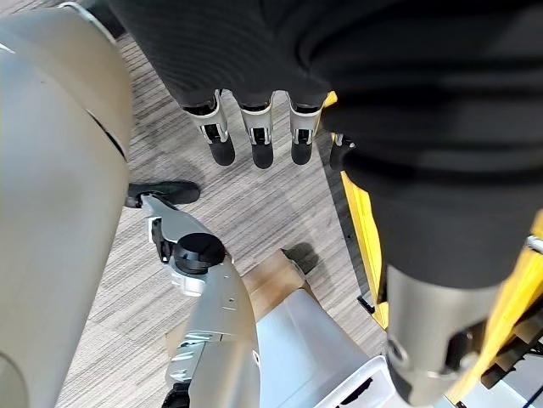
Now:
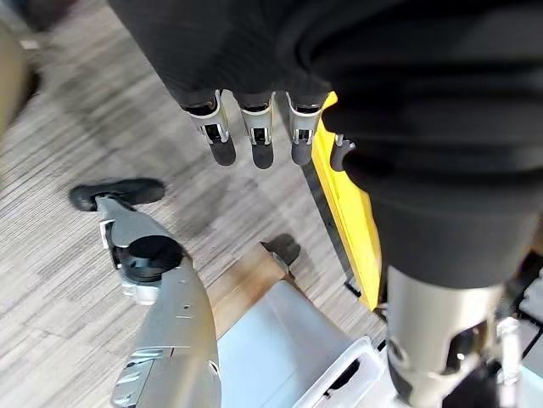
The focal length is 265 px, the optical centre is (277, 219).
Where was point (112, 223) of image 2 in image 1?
[160, 220]
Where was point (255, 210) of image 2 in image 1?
[280, 218]
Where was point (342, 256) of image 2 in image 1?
[359, 269]
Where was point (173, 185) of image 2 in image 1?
[208, 189]
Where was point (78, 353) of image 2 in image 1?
[104, 338]
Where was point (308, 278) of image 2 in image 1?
[323, 288]
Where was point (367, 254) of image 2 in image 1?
hidden
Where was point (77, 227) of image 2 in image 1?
[120, 221]
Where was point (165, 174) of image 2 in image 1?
[201, 178]
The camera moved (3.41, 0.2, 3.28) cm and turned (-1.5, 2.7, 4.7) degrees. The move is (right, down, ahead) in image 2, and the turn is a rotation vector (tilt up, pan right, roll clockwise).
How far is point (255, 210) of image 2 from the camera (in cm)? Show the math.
Same point in image 1: (280, 218)
Lens distortion: small
Without the rotation = (280, 218) rotated by (1.5, -2.7, -4.7) degrees = (267, 211)
Parallax in x = 267 - 255 = 12 px
Pixels from centre = 267 - 277 = -10 px
Depth = (focal length * move right - pixels from centre * move ahead) / parallax = (265 * 3.41 - (-10) * 3.28) / 12 = (903.65 - (-32.8)) / 12 = 936.45 / 12 = 78.0 cm
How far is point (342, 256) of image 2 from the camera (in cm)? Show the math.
Same point in image 1: (359, 269)
Lens distortion: small
Without the rotation = (359, 269) rotated by (1.5, -2.7, -4.7) degrees = (349, 255)
Parallax in x = 349 - 342 = 7 px, too small to triangulate
Estimated depth ≈ 107.0 cm
